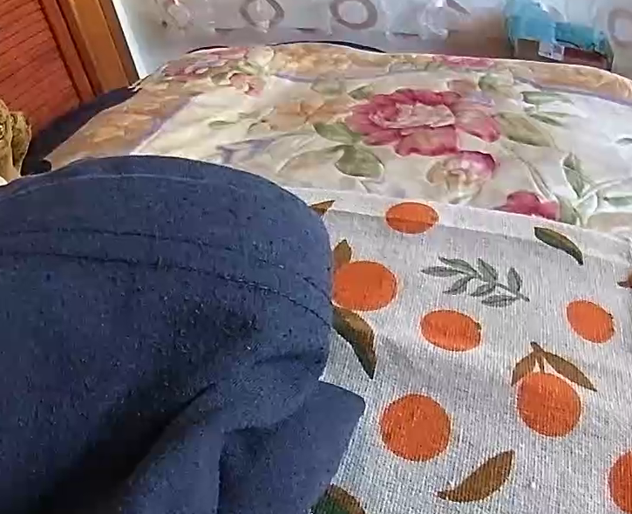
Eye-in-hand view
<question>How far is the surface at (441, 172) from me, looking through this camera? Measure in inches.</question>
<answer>28.4 in</answer>
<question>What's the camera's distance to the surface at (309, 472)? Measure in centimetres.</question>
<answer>11.8 cm</answer>
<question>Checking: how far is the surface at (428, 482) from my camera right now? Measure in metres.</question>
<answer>0.128 m</answer>
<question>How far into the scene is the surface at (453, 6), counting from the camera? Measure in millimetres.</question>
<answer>1594 mm</answer>
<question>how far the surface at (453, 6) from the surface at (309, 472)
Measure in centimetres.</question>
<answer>178.3 cm</answer>
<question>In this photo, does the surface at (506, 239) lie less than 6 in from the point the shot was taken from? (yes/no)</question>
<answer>no</answer>
